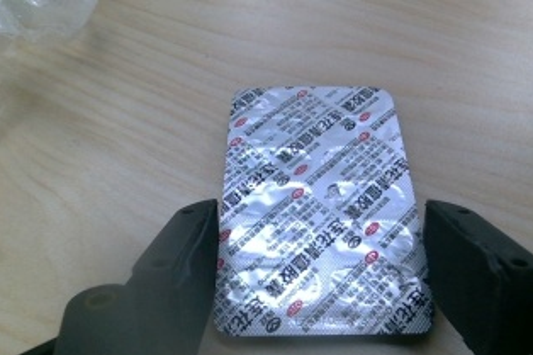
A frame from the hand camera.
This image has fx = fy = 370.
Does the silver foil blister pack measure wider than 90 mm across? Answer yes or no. No
